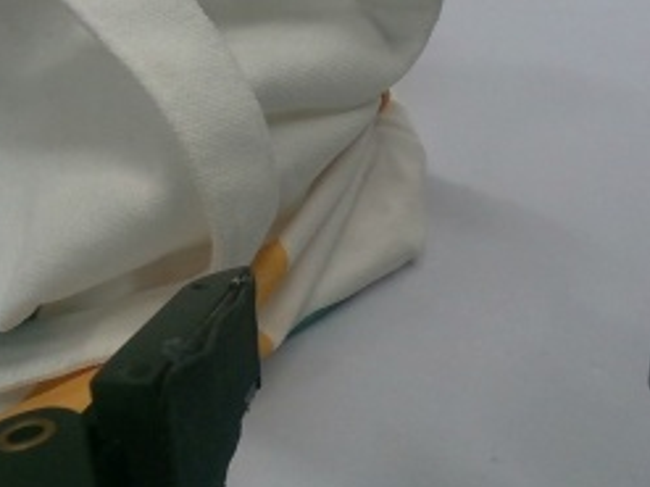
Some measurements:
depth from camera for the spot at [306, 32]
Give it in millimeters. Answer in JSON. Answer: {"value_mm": 167}
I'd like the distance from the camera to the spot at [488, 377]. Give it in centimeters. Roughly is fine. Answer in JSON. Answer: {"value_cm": 17}
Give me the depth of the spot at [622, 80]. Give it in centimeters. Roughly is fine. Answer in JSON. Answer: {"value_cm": 24}
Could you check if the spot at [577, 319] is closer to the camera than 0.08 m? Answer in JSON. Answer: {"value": false}
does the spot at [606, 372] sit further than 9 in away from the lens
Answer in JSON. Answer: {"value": false}
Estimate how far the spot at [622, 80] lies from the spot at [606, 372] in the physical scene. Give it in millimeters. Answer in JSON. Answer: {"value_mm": 143}
